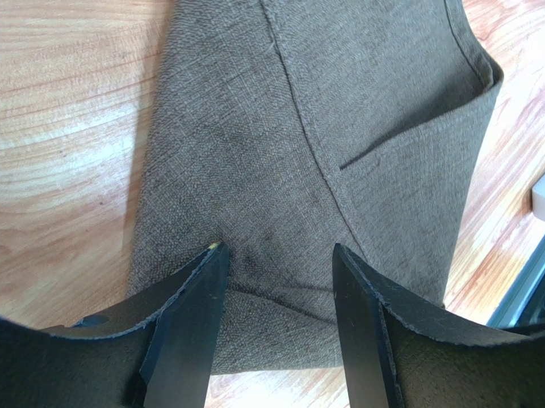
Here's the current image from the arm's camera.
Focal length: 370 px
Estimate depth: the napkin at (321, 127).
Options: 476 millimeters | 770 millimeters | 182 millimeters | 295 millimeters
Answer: 182 millimeters
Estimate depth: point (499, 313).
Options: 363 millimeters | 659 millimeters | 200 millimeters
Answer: 363 millimeters
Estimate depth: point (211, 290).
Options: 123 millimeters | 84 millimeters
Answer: 123 millimeters
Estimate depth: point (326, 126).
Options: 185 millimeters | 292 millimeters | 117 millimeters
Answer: 185 millimeters
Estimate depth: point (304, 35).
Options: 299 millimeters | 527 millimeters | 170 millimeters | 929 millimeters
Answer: 170 millimeters
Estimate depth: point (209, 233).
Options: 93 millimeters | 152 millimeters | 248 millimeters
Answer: 152 millimeters
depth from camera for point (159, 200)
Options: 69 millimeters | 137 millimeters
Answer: 137 millimeters
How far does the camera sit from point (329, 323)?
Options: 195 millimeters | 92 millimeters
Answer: 195 millimeters
